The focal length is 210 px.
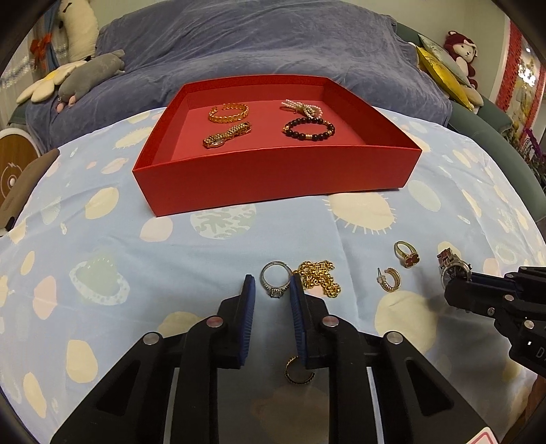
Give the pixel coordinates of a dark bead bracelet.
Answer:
[309, 132]

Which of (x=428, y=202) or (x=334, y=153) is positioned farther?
(x=428, y=202)

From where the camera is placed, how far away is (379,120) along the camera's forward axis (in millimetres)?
196

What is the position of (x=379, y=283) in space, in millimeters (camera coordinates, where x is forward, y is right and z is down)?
(129, 72, 37)

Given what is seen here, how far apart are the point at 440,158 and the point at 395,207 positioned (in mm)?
204

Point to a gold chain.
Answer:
[319, 277]

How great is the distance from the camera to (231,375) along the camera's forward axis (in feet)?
0.30

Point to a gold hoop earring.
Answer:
(299, 371)

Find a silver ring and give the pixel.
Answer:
[275,278]

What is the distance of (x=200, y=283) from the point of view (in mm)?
125

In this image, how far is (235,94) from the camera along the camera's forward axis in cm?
28.6

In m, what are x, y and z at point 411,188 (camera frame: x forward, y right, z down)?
(0.196, 0.152, -0.045)

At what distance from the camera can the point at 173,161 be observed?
12.0cm

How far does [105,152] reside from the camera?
21.9 cm

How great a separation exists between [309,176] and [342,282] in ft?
0.27

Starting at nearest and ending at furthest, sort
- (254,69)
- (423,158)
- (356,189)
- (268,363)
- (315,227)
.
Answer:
(268,363), (315,227), (356,189), (423,158), (254,69)

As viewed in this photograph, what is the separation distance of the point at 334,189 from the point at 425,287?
110mm

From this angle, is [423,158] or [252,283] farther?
[423,158]

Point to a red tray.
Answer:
[273, 178]

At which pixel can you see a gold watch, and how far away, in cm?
(227, 135), 22.4 cm

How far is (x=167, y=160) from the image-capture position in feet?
0.61

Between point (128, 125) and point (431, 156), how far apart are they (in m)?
0.51

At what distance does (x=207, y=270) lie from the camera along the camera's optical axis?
0.13m
